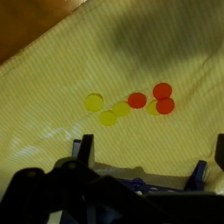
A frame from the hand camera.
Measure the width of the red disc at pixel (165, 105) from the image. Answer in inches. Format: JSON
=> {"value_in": 1.2}
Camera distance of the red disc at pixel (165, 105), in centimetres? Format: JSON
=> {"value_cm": 39.2}
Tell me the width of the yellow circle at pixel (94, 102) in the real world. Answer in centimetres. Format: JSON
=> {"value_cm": 3.4}
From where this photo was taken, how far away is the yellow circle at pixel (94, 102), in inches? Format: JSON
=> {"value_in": 15.5}
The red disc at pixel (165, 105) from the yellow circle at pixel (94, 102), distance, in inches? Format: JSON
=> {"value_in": 4.8}
